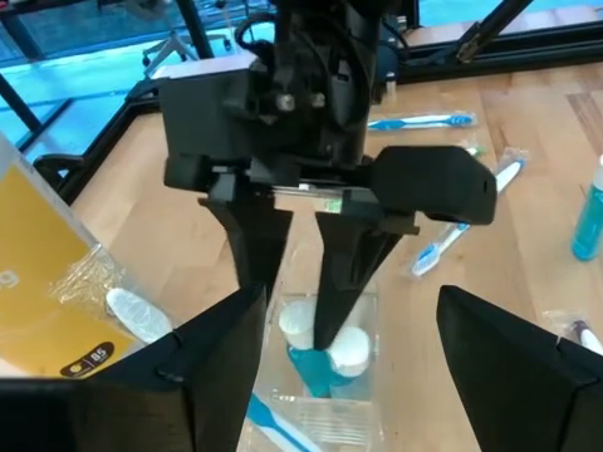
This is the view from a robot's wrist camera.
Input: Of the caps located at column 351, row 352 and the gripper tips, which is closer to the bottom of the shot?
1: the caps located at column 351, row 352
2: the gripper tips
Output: 1
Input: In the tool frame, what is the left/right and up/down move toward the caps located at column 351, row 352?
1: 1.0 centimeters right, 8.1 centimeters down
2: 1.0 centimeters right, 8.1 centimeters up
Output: 1
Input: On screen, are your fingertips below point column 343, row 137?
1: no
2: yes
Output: 2
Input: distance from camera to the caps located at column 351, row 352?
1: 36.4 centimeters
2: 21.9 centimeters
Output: 2
